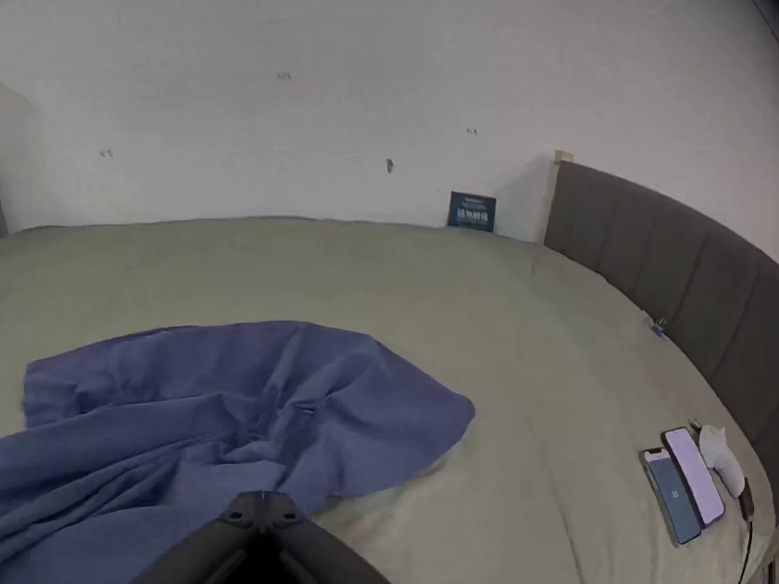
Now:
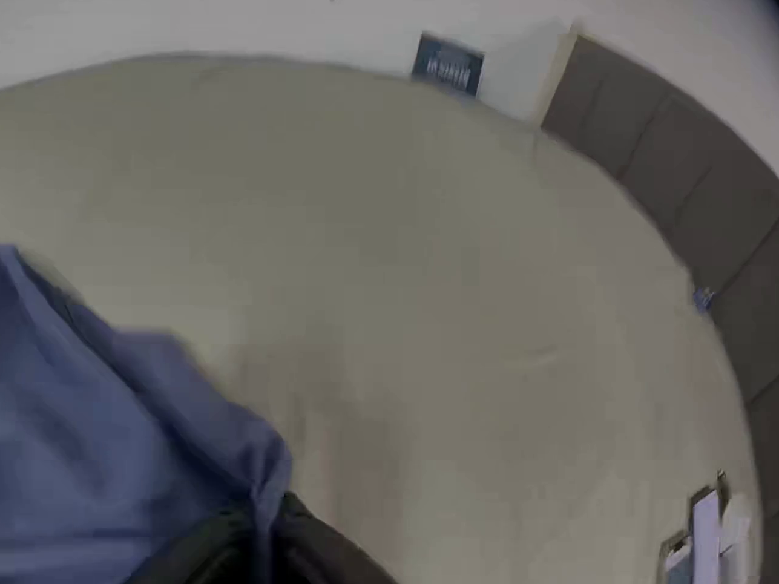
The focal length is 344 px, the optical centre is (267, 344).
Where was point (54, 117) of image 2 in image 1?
[234, 259]
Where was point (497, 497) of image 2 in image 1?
[513, 406]
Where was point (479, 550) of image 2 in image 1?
[511, 422]
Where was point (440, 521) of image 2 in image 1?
[491, 412]
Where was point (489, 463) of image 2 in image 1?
[506, 395]
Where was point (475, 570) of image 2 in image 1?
[512, 429]
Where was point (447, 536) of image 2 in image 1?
[495, 416]
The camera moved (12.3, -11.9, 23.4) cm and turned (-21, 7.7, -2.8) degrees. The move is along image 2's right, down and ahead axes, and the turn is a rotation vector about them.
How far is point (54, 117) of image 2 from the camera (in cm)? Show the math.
In image 1: (234, 259)
Lens distortion: too large to triangulate
Depth ≈ 30.2 cm
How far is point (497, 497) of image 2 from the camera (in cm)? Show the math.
In image 1: (513, 406)
Lens distortion: too large to triangulate
Depth ≈ 13.2 cm
